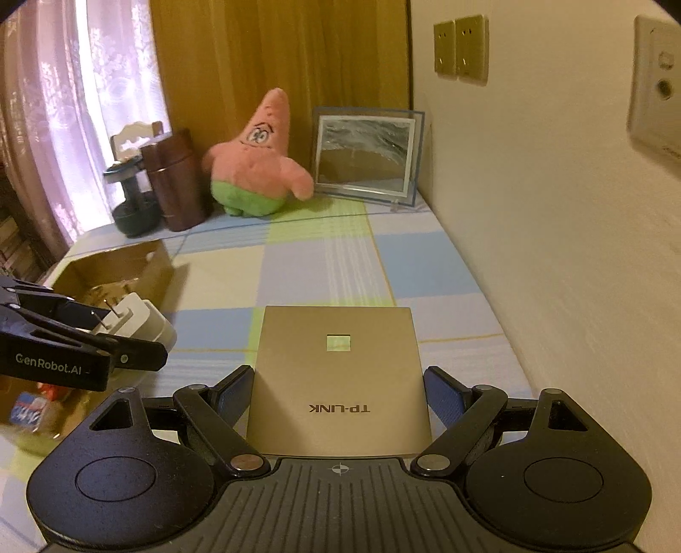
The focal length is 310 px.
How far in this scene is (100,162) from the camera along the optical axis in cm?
123.0

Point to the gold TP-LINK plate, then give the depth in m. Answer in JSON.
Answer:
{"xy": [336, 383], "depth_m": 0.136}

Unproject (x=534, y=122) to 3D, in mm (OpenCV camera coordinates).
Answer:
(177, -156, 217)

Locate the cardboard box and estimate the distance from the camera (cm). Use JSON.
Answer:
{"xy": [115, 272], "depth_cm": 45.4}

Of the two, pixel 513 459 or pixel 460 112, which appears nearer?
pixel 513 459

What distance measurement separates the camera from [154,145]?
1.567ft

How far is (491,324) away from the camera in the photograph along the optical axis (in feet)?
1.117

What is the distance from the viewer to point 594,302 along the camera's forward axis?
0.182m

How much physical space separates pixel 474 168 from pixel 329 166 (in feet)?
0.999

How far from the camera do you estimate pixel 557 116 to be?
7.20 inches

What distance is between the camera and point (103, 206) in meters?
1.397

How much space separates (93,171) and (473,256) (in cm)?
184.1

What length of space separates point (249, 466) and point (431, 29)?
58.4 centimetres

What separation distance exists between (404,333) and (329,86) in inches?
22.23

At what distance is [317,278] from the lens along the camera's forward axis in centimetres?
42.9

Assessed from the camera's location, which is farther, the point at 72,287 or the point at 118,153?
the point at 118,153

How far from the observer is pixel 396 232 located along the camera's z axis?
49.9 cm

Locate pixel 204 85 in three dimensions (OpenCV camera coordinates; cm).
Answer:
(-26.8, -41.4, 49.1)

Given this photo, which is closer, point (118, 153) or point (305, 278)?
point (305, 278)
